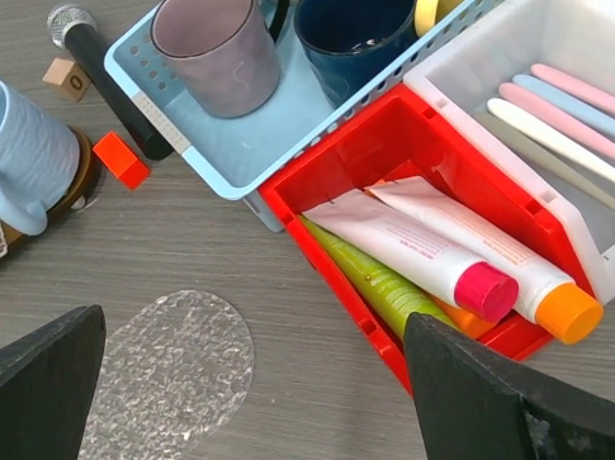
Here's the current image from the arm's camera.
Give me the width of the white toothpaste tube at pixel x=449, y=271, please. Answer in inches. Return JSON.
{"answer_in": 1.2}

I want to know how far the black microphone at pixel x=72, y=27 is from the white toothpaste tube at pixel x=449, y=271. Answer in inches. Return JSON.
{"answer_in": 18.3}

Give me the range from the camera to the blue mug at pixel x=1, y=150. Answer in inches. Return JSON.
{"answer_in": 16.9}

